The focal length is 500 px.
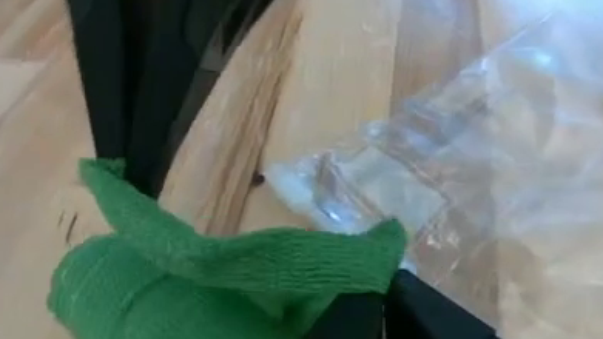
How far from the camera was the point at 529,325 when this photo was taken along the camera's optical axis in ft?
0.510

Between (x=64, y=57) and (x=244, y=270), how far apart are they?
0.216 metres

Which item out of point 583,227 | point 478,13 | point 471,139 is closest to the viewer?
point 583,227

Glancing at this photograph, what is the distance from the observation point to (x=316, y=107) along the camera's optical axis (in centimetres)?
23.4

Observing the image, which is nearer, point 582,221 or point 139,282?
point 139,282

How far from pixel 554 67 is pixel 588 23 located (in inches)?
1.88

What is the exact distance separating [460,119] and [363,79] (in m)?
0.052

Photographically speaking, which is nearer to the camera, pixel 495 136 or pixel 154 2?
pixel 154 2

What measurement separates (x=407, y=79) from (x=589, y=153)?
0.288 ft

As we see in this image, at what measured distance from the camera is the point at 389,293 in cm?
8.9

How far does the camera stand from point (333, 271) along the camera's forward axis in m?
0.102

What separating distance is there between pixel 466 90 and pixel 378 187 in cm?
7.5

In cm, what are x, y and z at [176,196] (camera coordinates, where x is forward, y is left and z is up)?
(20.2, 5.0, -1.1)

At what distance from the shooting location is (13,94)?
0.254 m

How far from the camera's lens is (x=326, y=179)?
0.204 metres

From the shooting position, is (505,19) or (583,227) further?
(505,19)

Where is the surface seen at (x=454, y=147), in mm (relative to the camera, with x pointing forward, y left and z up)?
(211, -65, 9)

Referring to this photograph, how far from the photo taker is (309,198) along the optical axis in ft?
0.649

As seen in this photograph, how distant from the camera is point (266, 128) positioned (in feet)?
0.740

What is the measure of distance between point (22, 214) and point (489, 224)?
0.599ft

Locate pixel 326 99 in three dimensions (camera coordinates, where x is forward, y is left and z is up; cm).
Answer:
(23.8, -1.2, 3.3)

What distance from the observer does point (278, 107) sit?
9.25 inches

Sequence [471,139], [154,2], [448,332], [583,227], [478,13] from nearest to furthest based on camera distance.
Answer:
[448,332]
[154,2]
[583,227]
[471,139]
[478,13]
